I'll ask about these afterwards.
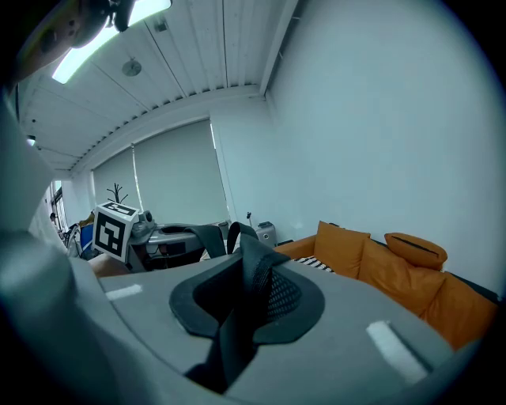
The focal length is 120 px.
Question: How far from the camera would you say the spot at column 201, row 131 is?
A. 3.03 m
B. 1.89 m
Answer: B

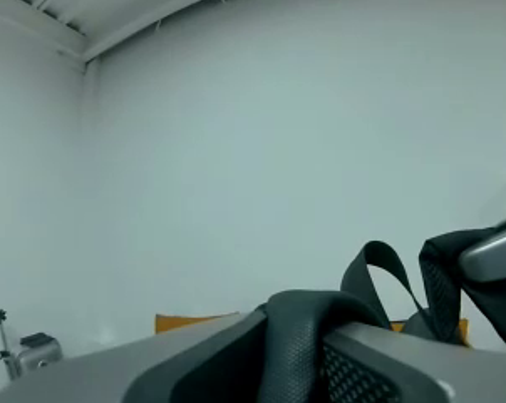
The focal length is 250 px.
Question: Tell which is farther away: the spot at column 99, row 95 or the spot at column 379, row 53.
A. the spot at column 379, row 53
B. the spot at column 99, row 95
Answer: B

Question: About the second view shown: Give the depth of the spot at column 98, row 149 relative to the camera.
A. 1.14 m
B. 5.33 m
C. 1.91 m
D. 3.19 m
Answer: C

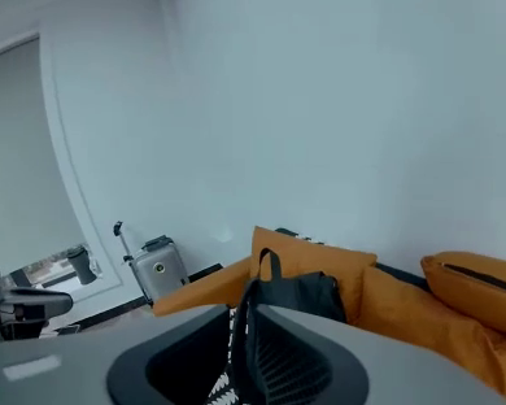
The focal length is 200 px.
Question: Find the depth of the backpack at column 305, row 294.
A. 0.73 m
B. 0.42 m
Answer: B

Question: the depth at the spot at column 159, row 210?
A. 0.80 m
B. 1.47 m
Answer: B

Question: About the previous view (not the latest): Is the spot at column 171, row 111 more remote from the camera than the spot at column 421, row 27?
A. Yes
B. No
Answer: A

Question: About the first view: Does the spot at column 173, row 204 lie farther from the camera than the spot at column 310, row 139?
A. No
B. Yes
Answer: B

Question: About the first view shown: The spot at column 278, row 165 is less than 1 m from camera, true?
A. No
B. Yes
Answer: A

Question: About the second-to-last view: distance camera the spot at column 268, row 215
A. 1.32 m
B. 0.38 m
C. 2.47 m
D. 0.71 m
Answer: A

